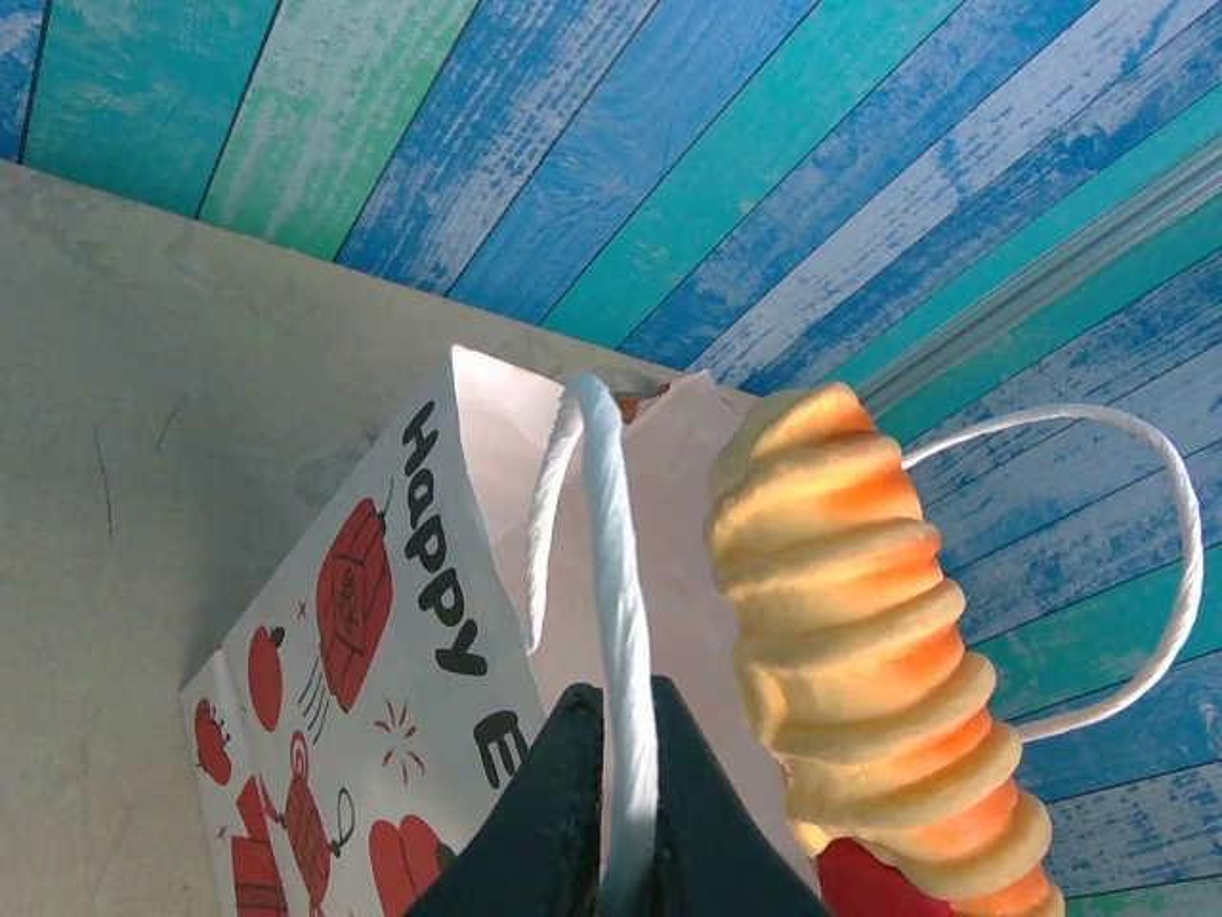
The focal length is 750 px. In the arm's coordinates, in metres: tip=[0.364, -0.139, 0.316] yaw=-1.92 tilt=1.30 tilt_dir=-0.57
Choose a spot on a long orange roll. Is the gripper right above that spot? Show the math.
Long orange roll: at (863, 688)
Going straight down, the gripper lands at: (619, 718)
Gap right in the image ≈ 0.069 m
Gap up in the image ≈ 0.027 m
Image right, in the arm's axes = (cos(yaw), sin(yaw)) = (cos(-1.92), sin(-1.92)) = (-0.342, -0.940)
Image up, in the arm's axes = (-sin(yaw), cos(yaw)) = (0.940, -0.342)
Move = gap right × image right + gap up × image up = 0.069 × (-0.342, -0.940) + 0.027 × (0.940, -0.342) = (0.002, -0.074) m
Goal = tip + move = (0.364, -0.139) + (0.002, -0.074) = (0.366, -0.213) m
Distance to move = √(0.002² + (-0.074)²) = 0.074 m
Lined up (within 0.02 m)? 0.074 ≥ 0.02, so no
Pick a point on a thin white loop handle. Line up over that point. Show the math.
Thin white loop handle: at (642, 753)
Going straight down, the gripper lands at: (619, 718)
Gap right in the image ≈ -0.009 m (measured in the arm's xy plane; from this camera angle, the point appears right of the landing spot)
Gap up in the image ≈ -0.012 m
Image right, in the arm's axes = (cos(yaw), sin(yaw)) = (cos(-1.92), sin(-1.92)) = (-0.342, -0.940)
Image up, in the arm's axes = (-sin(yaw), cos(yaw)) = (0.940, -0.342)
Move = gap right × image right + gap up × image up = -0.009 × (-0.342, -0.940) + (-0.012) × (0.940, -0.342) = (-0.008, 0.013) m
Goal = tip + move = (0.364, -0.139) + (-0.008, 0.013) = (0.356, -0.126) m
Distance to move = √((-0.008)² + 0.013²) = 0.015 m
Lined up before the move (within 0.02 m)? 0.015 < 0.02, so yes
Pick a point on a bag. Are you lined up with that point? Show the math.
Bag: at (363, 715)
Going straight down, the gripper lands at: (619, 718)
Gap right in the image ≈ 0.008 m (measured in the arm's xy plane; from this camera angle, the point appears left of the landing spot)
Gap up in the image ≈ 0.045 m
Image right, in the arm's axes = (cos(yaw), sin(yaw)) = (cos(-1.92), sin(-1.92)) = (-0.342, -0.940)
Image up, in the arm's axes = (-sin(yaw), cos(yaw)) = (0.940, -0.342)
Move = gap right × image right + gap up × image up = 0.008 × (-0.342, -0.940) + 0.045 × (0.940, -0.342) = (0.040, -0.023) m
Goal = tip + move = (0.364, -0.139) + (0.040, -0.023) = (0.404, -0.162) m
Distance to move = √(0.040² + (-0.023)²) = 0.046 m
Lined up (within 0.02 m)? 0.046 ≥ 0.02, so no
